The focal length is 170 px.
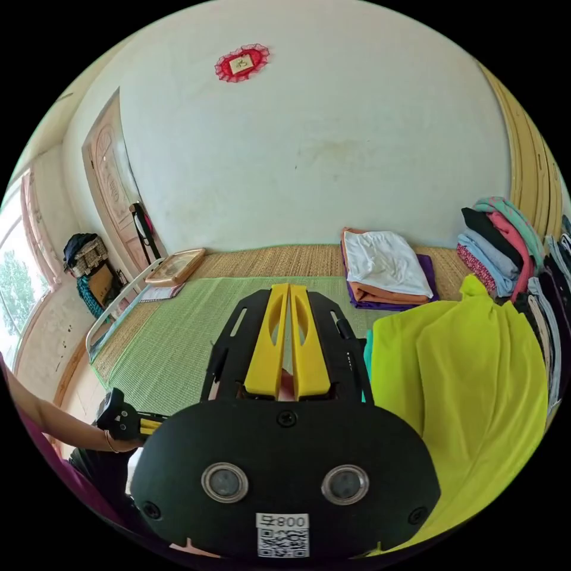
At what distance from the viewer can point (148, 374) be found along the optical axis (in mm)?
409

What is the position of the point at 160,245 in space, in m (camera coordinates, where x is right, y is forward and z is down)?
(-0.986, 1.056, -0.342)

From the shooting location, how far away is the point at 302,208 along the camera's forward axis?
721 mm

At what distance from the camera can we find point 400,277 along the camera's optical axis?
0.439 m

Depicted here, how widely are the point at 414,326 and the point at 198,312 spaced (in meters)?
0.673

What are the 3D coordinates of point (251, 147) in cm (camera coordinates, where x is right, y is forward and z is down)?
(-16.1, 57.0, -61.9)

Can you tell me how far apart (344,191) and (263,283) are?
0.522 meters

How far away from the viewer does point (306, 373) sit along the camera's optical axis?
0.212 feet

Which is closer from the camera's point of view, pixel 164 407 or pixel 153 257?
pixel 164 407

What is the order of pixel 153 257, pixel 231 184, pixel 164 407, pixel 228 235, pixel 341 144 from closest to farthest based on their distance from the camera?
pixel 164 407, pixel 341 144, pixel 231 184, pixel 228 235, pixel 153 257

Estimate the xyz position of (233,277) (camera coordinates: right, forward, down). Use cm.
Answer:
(-25.0, 74.2, -5.5)

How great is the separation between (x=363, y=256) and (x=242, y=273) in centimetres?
51.4

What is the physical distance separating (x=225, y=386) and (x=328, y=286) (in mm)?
549

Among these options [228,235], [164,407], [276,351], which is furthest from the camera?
[228,235]

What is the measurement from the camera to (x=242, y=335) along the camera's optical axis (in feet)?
0.257

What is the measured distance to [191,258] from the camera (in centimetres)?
89.6

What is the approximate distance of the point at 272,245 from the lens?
883 mm

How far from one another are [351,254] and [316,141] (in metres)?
0.488

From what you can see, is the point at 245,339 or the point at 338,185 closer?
the point at 245,339

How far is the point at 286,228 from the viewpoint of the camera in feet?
2.638

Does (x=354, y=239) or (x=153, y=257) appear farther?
(x=153, y=257)

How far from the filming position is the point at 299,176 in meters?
0.628

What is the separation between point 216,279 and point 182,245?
1.770 ft
